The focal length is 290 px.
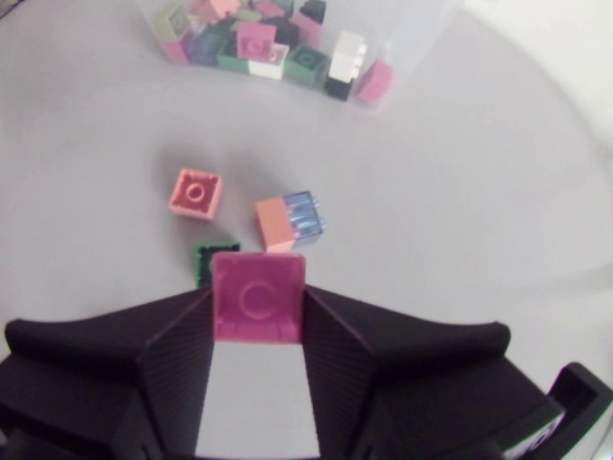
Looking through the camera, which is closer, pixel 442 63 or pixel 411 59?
pixel 411 59

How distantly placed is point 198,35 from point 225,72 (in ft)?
0.179

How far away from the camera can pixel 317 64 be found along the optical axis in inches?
8.52

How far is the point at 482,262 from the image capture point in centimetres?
23.7

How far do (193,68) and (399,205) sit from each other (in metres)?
0.241

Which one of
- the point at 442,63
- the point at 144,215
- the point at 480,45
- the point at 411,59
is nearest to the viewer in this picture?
the point at 411,59

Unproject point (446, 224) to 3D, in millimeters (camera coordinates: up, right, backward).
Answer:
(4, 127, -241)

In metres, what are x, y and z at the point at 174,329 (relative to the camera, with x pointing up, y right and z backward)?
(-0.022, -0.027, -0.055)

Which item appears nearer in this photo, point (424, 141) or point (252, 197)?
point (252, 197)

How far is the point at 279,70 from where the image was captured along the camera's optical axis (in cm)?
23.7

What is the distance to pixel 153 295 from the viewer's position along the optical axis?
0.635ft

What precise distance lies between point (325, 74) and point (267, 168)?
0.322 feet

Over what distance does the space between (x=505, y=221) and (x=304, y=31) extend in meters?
0.260

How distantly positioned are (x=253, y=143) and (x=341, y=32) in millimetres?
117

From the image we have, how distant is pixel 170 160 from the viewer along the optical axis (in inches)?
8.72

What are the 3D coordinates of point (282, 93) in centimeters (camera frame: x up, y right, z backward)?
(12.8, -1.9, -25.2)

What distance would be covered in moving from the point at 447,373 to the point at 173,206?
0.640 feet

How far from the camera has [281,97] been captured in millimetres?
251

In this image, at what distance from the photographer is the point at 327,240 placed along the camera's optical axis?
22.2 cm

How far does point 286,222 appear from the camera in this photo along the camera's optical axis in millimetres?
190

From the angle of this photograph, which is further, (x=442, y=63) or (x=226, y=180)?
(x=442, y=63)

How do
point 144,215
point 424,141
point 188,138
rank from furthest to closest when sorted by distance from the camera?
1. point 424,141
2. point 188,138
3. point 144,215

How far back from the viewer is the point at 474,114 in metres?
0.284
